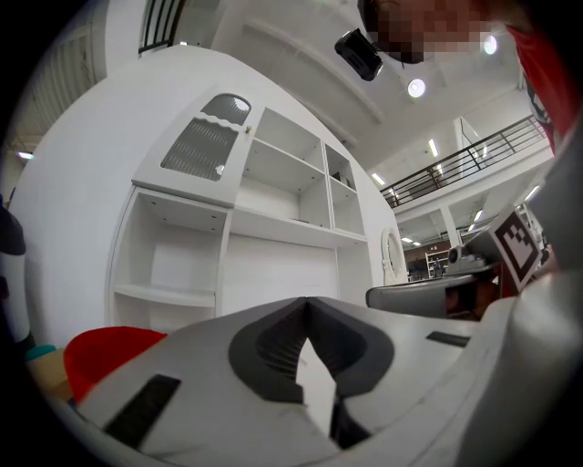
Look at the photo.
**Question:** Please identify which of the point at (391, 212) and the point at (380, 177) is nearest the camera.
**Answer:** the point at (391, 212)

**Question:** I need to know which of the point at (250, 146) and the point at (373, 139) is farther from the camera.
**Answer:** the point at (373, 139)

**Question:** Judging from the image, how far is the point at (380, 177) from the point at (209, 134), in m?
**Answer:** 5.256 m

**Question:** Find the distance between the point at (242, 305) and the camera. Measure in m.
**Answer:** 0.515 m

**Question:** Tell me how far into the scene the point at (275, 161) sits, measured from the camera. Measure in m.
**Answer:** 0.584 m

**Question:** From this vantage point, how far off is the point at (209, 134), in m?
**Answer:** 0.347 m

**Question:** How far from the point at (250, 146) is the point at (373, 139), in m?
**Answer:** 4.890 m

